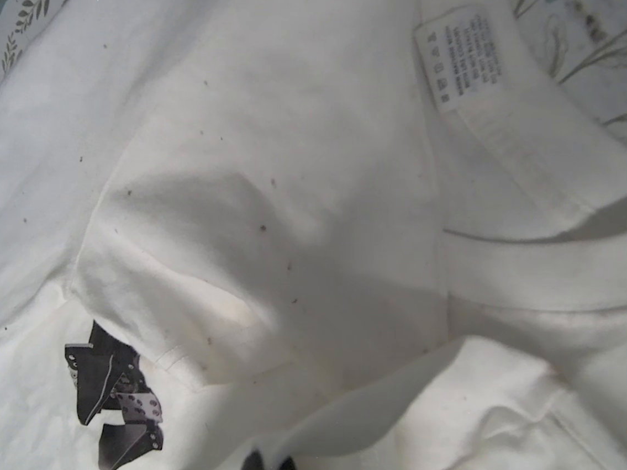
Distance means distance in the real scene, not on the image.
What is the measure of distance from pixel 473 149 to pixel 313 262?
0.238 feet

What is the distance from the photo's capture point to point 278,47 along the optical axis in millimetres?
157

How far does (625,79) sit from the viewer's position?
5.32 inches

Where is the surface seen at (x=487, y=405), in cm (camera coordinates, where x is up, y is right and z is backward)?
(-5.7, 6.1, -13.6)

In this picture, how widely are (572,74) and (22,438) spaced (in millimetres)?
341

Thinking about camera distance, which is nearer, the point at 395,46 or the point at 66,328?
the point at 395,46

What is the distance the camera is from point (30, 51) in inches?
7.13

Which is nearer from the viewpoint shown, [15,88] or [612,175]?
[612,175]

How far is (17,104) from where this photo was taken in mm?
191

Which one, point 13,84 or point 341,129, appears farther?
point 13,84

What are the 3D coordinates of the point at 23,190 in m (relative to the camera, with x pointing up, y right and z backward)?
(0.024, -0.167, -0.199)

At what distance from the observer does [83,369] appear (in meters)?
0.20

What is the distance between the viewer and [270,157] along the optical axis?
163 mm

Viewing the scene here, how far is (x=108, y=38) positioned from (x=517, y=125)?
0.18 meters

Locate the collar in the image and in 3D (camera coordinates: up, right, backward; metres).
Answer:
[500,131], at (0.034, 0.065, -0.144)

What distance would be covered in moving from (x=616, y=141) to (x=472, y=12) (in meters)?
0.06

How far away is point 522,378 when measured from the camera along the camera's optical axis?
0.443 ft

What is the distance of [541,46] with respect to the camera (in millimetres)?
140
